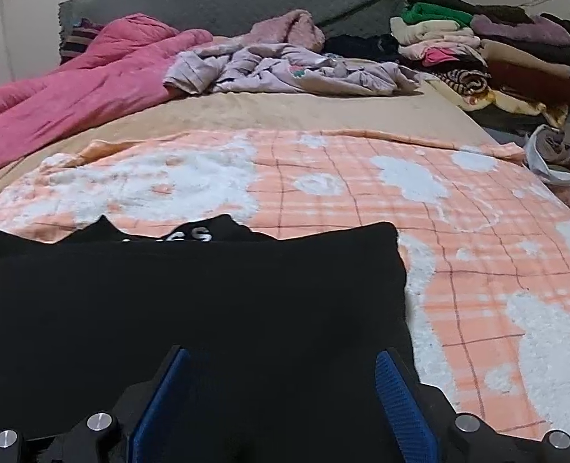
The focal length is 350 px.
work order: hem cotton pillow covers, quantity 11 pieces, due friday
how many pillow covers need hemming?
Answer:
11 pieces
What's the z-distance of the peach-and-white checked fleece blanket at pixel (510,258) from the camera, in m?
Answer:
0.295 m.
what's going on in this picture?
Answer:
a gripper is over a black cloth laid on a peach and white patterned blanket, with more fabric and folded piles behind it.
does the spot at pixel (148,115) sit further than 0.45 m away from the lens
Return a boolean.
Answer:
True
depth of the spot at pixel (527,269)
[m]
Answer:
The camera is 0.281 m from the spot at pixel (527,269).
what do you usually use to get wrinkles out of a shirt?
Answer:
an iron
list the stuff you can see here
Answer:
black cloth, patterned blanket, pink fabric, crumpled pale cloth, folded fabric piles, gripper fingers
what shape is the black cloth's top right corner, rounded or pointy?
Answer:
it's a slightly rounded corner.
